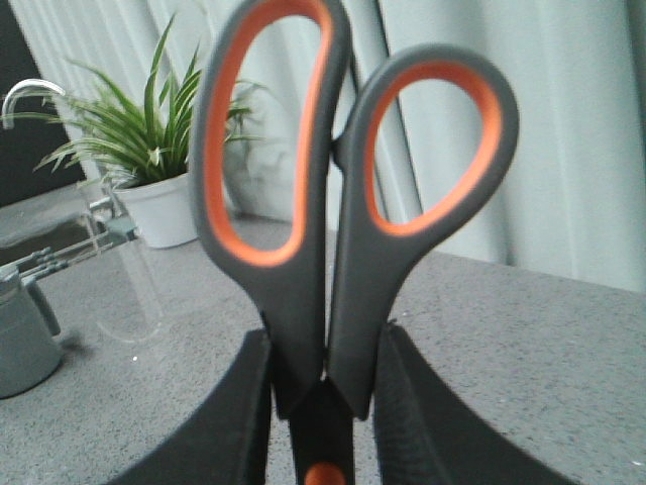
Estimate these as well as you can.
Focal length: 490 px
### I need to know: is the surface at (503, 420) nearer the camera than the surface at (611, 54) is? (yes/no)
Yes.

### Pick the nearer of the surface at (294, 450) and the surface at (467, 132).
The surface at (294, 450).

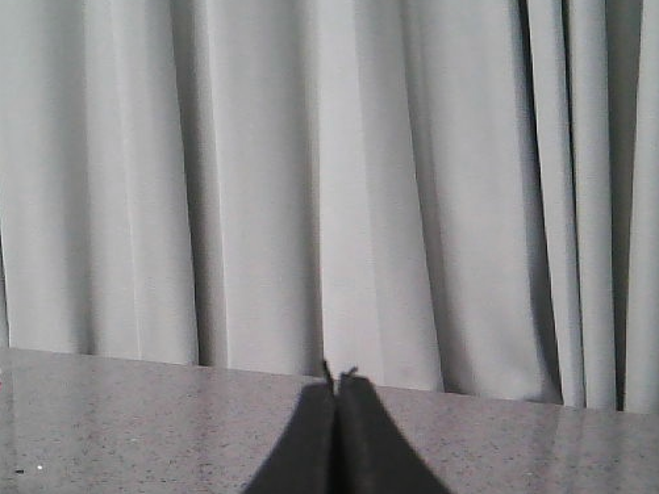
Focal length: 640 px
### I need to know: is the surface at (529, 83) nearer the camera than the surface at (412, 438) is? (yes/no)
No.

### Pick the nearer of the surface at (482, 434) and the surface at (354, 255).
The surface at (482, 434).

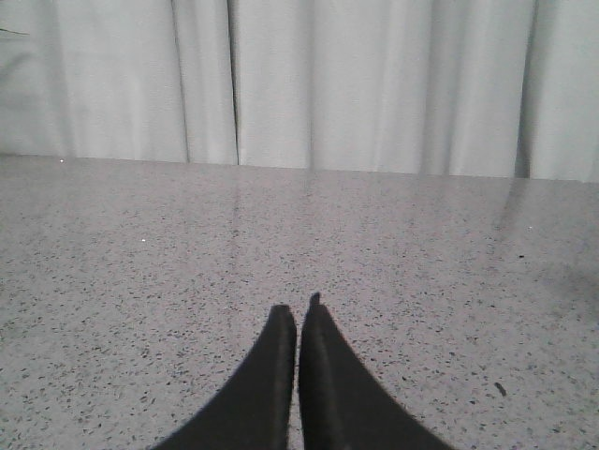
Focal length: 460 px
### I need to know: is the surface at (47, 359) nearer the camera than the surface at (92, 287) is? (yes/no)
Yes.

